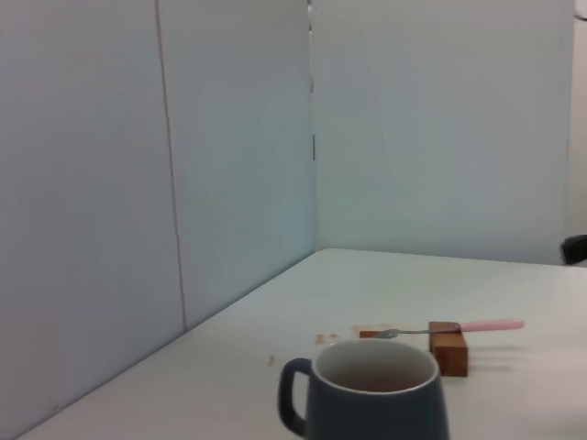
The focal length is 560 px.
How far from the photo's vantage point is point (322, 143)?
3.239 ft

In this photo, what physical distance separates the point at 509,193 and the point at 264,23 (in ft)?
1.515

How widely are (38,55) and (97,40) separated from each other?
0.073 metres

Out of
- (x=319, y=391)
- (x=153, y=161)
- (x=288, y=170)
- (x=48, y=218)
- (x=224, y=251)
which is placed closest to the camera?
(x=319, y=391)

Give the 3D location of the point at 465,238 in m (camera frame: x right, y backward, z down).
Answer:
(0.295, -0.930, 0.027)

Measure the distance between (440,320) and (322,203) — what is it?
0.398m

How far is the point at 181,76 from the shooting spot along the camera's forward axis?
0.641 m

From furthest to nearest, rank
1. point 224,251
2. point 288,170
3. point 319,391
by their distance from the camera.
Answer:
point 288,170
point 224,251
point 319,391

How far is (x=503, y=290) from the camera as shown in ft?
2.484

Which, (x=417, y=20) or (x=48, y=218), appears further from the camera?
(x=417, y=20)

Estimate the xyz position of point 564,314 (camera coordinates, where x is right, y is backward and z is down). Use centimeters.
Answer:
(32.5, -66.2, 10.9)

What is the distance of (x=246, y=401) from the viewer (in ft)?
1.637

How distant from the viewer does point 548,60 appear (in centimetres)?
83.5

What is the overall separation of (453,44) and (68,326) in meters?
0.689

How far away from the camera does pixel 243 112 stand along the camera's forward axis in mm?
769

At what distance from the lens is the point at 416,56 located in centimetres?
89.5

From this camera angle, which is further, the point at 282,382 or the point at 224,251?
the point at 224,251

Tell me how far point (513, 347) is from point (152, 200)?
16.07 inches

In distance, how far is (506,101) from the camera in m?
0.865

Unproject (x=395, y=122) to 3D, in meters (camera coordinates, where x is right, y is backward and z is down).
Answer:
(0.180, -0.931, -0.167)

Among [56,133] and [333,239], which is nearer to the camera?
[56,133]

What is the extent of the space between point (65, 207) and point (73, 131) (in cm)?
6.9

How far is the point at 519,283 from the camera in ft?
2.558
